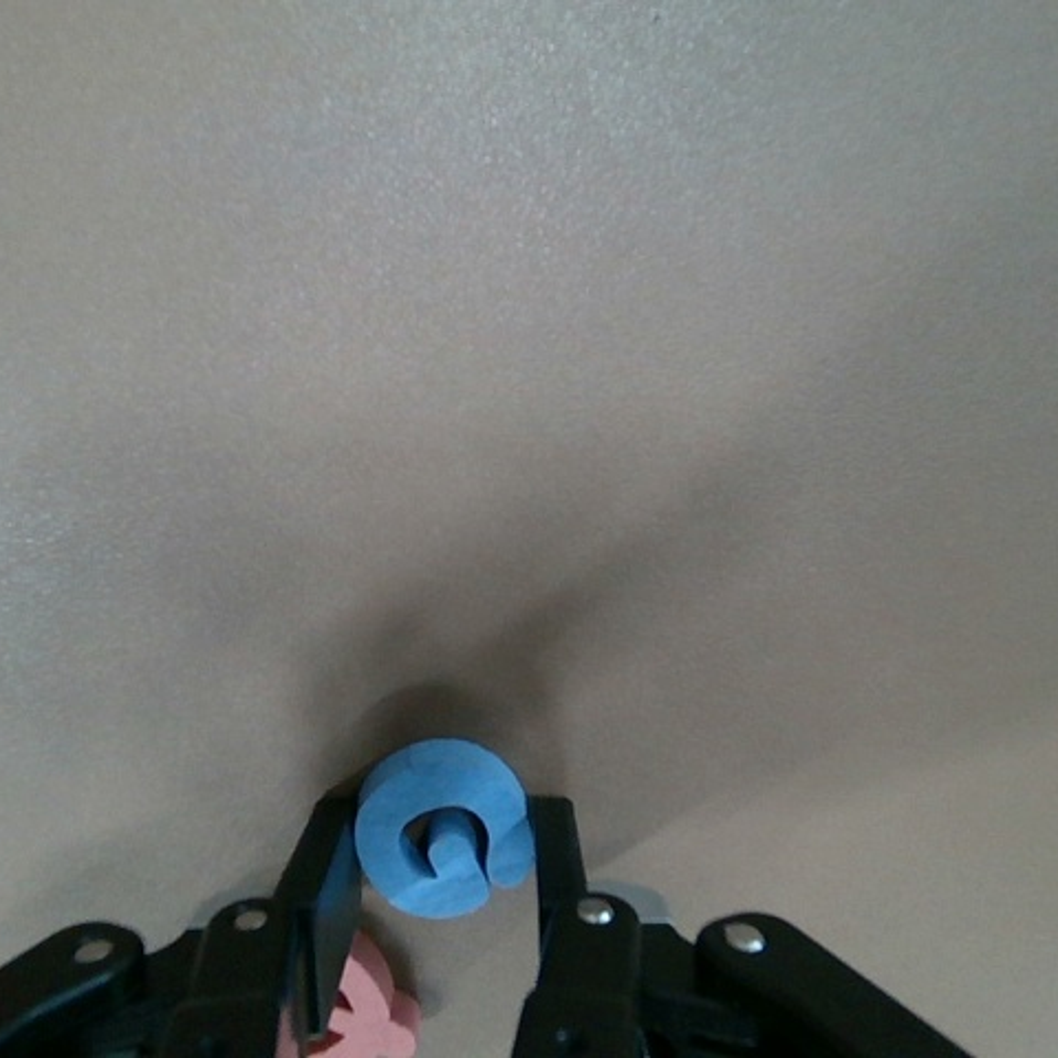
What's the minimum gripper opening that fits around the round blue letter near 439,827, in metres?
About 0.030 m
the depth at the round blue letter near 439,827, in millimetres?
About 146 mm
